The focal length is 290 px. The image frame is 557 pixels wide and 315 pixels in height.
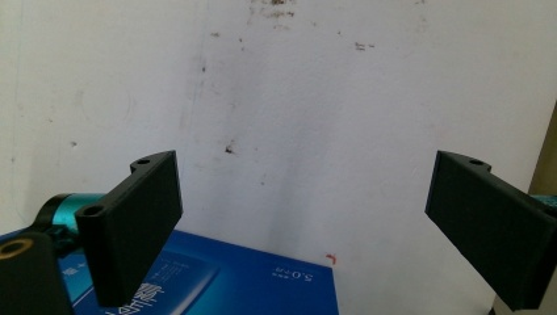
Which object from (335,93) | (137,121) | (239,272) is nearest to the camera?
(239,272)

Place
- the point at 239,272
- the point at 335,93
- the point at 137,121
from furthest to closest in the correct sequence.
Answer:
the point at 137,121, the point at 335,93, the point at 239,272

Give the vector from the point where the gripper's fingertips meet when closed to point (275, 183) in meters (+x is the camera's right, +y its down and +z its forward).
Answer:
(-0.013, 0.016, 0.144)

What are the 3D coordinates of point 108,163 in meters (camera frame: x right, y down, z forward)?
(-0.164, 0.006, 0.273)

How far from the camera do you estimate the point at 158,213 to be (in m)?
0.087

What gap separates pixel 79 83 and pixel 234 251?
0.708 feet

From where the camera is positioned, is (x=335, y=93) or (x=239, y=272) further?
(x=335, y=93)

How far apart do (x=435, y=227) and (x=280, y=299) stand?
5.88 inches

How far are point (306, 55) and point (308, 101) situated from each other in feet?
0.129

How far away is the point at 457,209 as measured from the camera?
3.48 inches

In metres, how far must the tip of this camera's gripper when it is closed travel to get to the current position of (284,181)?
0.144

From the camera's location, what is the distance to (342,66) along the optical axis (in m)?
0.243

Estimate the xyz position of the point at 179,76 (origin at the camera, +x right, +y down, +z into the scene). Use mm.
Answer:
(-90, -73, 258)

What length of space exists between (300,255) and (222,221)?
0.256 ft

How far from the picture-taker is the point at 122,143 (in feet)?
0.885

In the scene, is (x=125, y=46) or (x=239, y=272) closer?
(x=239, y=272)

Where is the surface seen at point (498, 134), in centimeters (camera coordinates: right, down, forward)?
(18.3, -1.9, 23.6)

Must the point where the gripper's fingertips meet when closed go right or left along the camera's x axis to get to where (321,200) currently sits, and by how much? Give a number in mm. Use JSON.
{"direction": "right", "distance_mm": 28}

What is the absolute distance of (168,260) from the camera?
218 millimetres

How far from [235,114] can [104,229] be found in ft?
0.657

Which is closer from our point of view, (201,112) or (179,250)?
(179,250)

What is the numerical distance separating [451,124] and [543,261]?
204 mm

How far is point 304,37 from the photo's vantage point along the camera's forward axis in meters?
0.244

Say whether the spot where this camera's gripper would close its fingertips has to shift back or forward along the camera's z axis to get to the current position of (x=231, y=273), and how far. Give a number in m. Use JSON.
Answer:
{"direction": "forward", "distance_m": 0.105}

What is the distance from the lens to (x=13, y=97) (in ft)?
0.911

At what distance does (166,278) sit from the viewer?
196 mm

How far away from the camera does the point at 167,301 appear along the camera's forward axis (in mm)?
176
